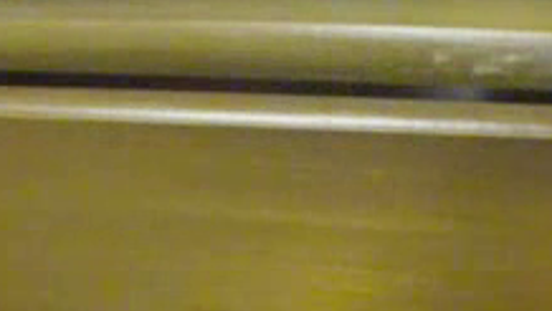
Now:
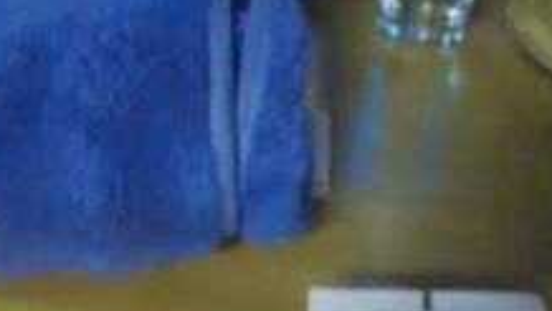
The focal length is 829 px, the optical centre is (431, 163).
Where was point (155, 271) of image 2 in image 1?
out of view
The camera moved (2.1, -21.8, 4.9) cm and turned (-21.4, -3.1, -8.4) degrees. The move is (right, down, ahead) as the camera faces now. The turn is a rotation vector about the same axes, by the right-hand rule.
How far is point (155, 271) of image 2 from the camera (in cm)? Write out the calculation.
Match in image 1: out of view, so can't triangulate
Estimated depth: about 19.7 cm
